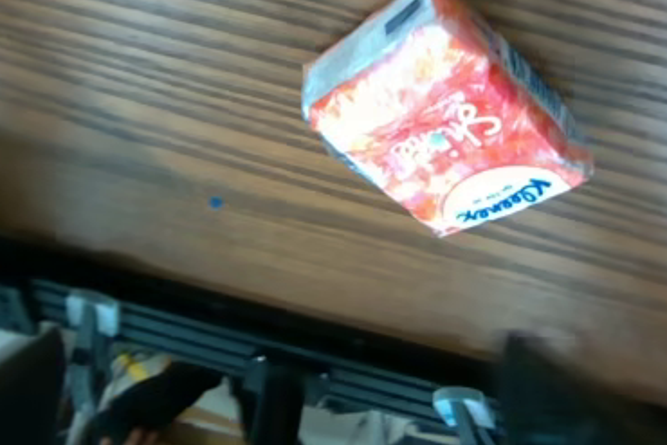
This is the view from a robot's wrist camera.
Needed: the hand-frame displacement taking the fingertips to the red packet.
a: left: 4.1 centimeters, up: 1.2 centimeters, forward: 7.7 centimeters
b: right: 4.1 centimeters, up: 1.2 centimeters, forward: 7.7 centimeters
b: right: 4.1 centimeters, up: 1.2 centimeters, forward: 7.7 centimeters
